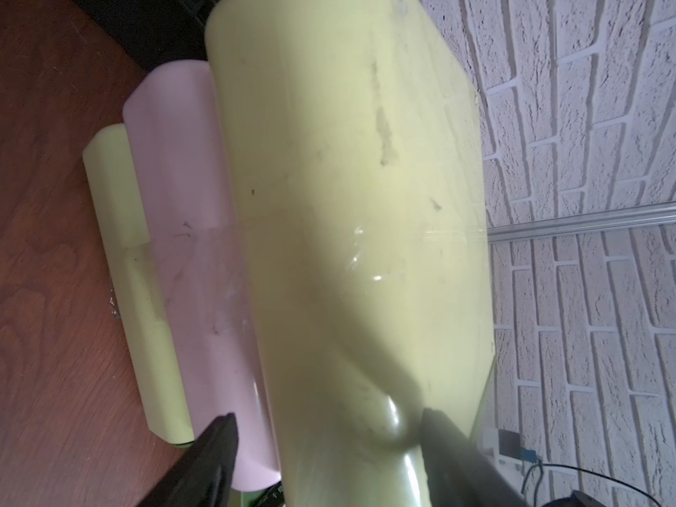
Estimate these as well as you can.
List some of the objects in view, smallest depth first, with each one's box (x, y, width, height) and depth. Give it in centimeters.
- yellow plastic container: [206, 0, 288, 507]; 7.7 cm
- pink plastic container: [123, 60, 157, 431]; 11.6 cm
- yellow plastic container: [83, 124, 111, 320]; 16.5 cm

